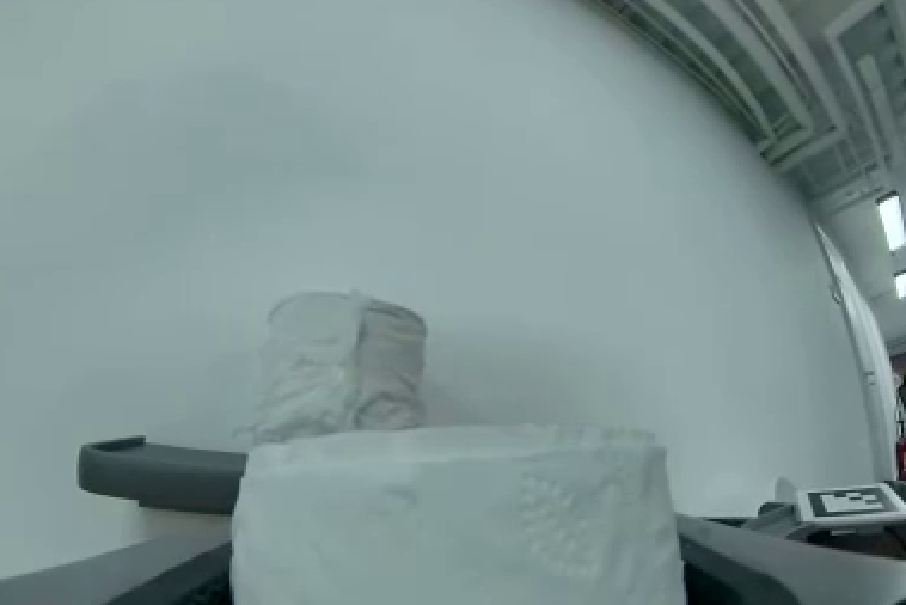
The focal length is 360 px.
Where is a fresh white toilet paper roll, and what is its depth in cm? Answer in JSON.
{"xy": [340, 362], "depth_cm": 17.6}
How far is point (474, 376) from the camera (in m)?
0.332
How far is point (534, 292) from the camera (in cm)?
39.6
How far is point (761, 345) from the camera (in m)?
0.674
